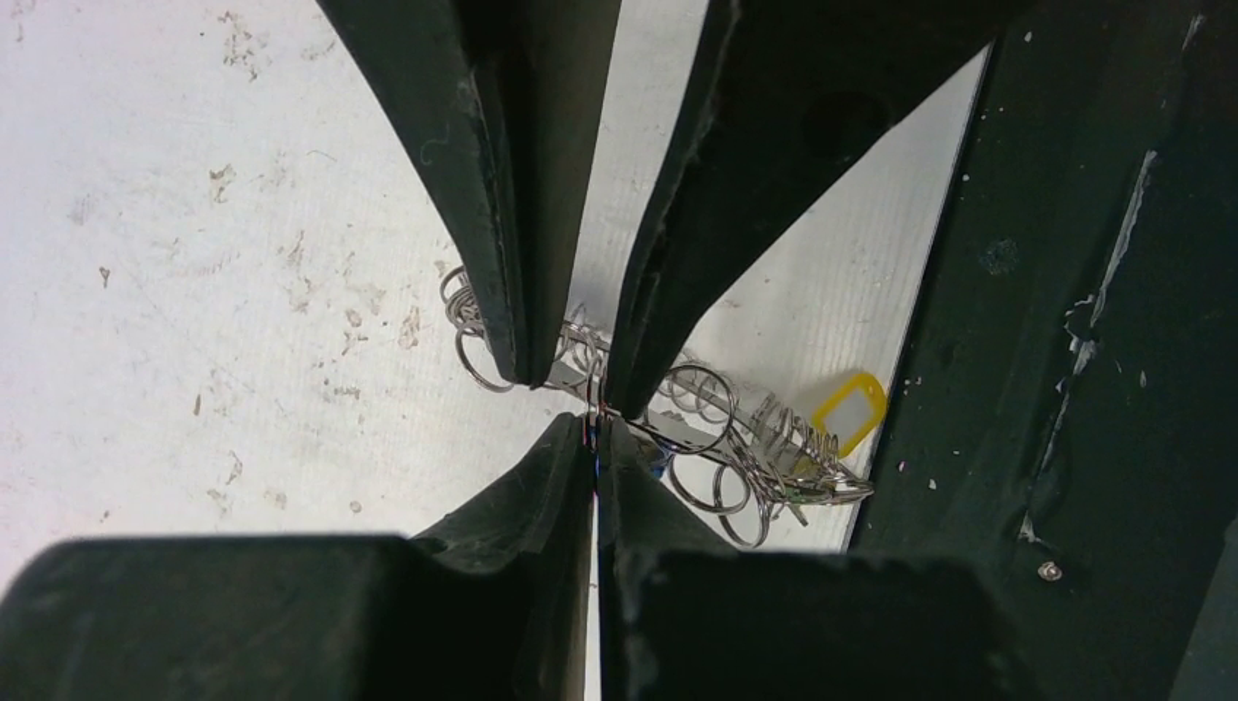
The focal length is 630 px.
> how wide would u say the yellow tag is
30 millimetres
